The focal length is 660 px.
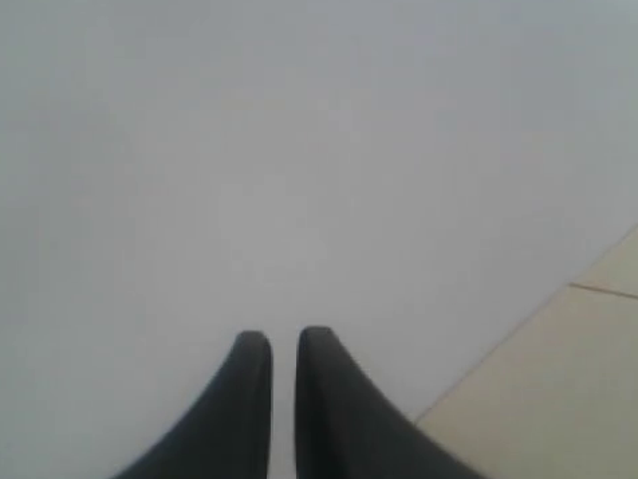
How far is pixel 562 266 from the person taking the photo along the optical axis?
0.91 m

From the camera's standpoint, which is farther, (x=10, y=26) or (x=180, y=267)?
(x=180, y=267)

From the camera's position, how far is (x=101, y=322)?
53.2 centimetres

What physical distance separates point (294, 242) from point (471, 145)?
259mm

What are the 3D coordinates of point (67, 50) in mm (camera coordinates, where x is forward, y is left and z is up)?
(483, 187, 141)

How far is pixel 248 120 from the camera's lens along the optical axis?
584 mm

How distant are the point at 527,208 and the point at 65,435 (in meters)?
0.60

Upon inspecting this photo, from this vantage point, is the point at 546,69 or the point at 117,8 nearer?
the point at 117,8

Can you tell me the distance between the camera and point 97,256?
522 millimetres

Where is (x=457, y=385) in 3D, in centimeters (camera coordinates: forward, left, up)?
(83.0, -17.0, -18.0)

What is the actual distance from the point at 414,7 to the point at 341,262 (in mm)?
272

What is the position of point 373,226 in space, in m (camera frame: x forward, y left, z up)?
(0.697, -0.057, 0.014)

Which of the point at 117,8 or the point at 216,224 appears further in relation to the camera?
the point at 216,224

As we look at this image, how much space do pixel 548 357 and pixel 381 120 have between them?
1.244ft

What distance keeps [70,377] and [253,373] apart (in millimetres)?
477

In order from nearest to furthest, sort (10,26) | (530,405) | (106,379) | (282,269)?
(10,26) < (106,379) < (282,269) < (530,405)

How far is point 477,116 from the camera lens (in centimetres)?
76.3

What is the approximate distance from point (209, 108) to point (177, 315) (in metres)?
0.18

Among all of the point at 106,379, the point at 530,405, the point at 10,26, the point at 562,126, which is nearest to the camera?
the point at 10,26

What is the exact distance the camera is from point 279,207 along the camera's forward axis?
2.036 feet

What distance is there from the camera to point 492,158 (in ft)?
2.59

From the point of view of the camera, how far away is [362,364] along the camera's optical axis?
0.72 meters

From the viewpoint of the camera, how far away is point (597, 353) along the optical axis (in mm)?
816
